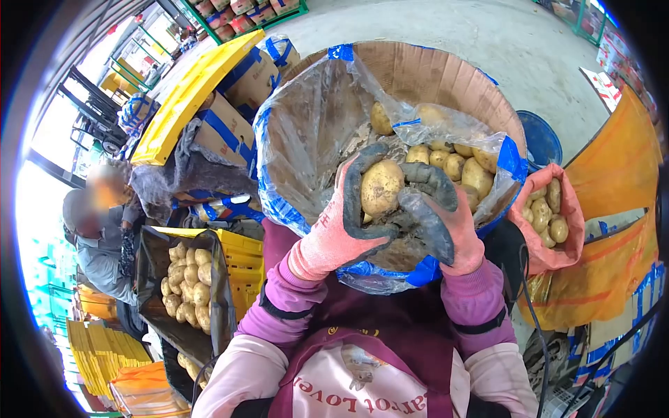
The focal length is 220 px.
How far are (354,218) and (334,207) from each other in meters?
0.025

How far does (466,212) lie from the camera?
216 millimetres

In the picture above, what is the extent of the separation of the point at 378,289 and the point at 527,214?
19.04 inches

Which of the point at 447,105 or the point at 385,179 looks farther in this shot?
the point at 447,105

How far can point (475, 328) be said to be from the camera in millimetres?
239

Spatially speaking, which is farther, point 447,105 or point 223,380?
point 447,105

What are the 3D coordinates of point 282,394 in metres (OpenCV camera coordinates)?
(-0.073, 0.213, 0.174)

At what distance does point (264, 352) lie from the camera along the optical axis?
0.246 m

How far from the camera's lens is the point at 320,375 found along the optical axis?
20.8cm

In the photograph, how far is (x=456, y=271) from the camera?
225mm

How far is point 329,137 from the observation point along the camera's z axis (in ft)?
1.642

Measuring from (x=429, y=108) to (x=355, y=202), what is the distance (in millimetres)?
350

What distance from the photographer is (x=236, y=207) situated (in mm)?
731

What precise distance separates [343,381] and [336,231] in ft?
0.600

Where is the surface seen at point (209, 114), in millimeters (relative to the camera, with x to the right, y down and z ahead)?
(-393, -282, 481)

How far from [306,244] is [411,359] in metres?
0.199

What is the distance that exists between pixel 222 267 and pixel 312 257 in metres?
0.328

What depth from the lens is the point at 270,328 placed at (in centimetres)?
27.1

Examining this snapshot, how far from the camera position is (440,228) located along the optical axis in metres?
0.203

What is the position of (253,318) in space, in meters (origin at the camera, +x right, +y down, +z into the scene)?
(-0.142, 0.163, 0.279)
